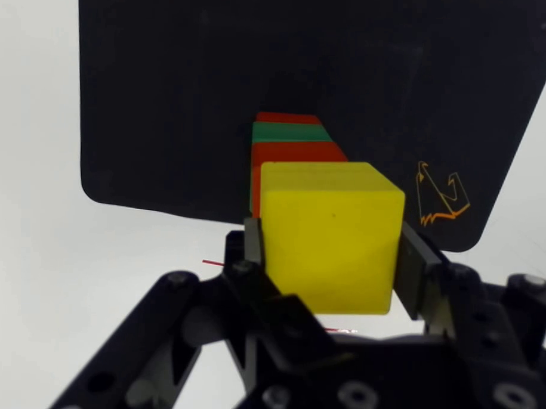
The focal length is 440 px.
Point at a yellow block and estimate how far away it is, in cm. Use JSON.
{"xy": [330, 202], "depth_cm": 15.5}
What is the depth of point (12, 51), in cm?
34.5
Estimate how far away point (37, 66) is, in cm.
34.9
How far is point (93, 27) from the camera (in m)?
0.34
